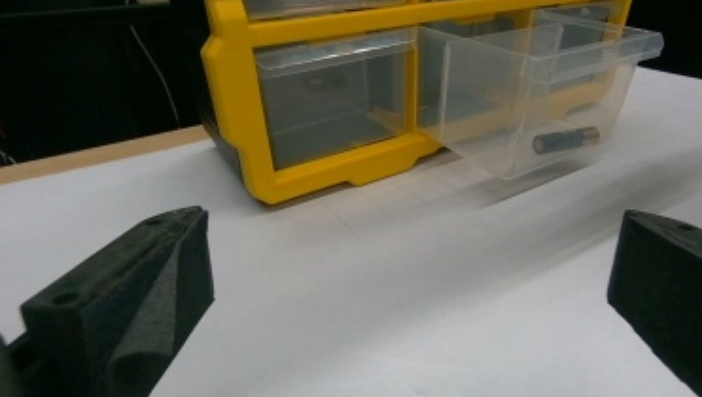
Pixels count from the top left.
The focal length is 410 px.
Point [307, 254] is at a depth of 249 mm.
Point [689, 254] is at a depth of 66 mm.
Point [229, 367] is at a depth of 184 mm.
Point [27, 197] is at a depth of 326 mm.
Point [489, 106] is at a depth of 257 mm.
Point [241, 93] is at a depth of 240 mm.
